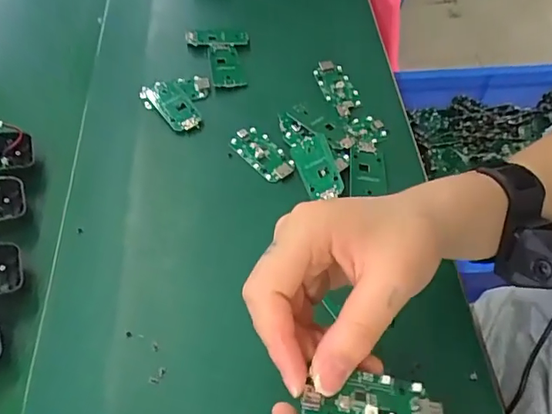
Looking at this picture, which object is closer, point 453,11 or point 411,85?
point 411,85

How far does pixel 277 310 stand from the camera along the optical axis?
7.99 inches

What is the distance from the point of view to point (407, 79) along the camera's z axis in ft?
2.791

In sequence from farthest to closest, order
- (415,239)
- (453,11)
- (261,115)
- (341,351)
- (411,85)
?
1. (453,11)
2. (411,85)
3. (261,115)
4. (415,239)
5. (341,351)

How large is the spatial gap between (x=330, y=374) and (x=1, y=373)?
247 mm

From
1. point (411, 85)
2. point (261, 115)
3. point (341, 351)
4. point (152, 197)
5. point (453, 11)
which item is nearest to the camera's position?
point (341, 351)

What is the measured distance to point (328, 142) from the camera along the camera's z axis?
413 millimetres

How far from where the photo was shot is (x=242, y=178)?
40.9 centimetres

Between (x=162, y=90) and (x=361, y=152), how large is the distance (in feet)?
0.631

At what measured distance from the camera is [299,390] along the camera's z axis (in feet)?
0.664

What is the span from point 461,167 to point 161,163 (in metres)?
0.565

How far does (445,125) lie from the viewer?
0.890 metres

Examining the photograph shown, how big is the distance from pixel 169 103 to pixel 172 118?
0.017m

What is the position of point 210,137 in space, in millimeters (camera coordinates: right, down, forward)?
(-58, -61, 429)

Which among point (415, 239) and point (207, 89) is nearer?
point (415, 239)

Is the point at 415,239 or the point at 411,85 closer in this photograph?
the point at 415,239

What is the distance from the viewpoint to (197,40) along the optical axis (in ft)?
1.642

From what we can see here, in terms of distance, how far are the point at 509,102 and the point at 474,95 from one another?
2.74 inches

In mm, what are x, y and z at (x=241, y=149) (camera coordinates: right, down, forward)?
(-30, -50, 424)

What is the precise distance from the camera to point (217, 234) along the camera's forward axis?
1.251 ft

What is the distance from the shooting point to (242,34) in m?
0.504

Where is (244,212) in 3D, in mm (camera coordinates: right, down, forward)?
(-26, 5, 393)

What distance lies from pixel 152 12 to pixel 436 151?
0.508 m
